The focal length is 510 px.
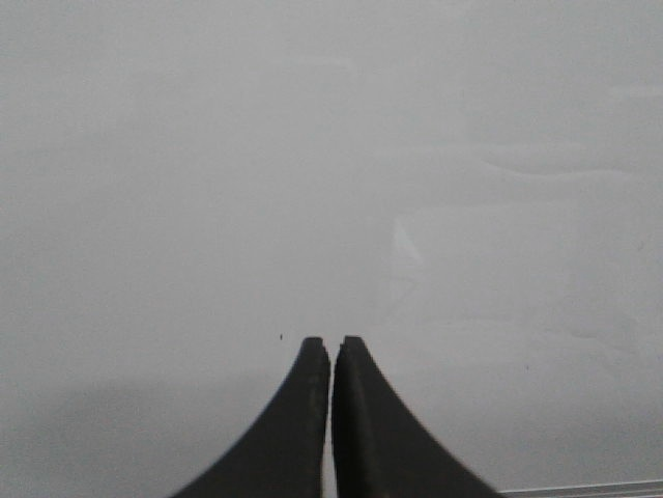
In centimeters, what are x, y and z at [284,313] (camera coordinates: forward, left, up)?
(22.1, 2.1, -3.7)

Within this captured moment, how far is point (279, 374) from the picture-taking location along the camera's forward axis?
0.228m

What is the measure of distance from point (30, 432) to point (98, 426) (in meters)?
0.032

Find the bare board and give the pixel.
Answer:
(312, 156)

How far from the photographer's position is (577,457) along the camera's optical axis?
0.240m

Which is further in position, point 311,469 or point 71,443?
point 71,443

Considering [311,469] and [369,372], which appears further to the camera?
[369,372]

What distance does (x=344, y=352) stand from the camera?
104mm

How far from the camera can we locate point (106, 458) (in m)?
0.243

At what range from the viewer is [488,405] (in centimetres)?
23.2

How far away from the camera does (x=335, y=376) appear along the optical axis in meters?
0.098

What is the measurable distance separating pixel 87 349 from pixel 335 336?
0.108 meters

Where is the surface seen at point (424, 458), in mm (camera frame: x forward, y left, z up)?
(70, -13, -31)

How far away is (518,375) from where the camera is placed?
22.6cm

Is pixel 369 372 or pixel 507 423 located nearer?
pixel 369 372

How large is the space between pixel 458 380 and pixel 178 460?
136mm

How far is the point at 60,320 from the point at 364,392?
0.183m

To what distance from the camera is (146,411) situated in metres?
0.234
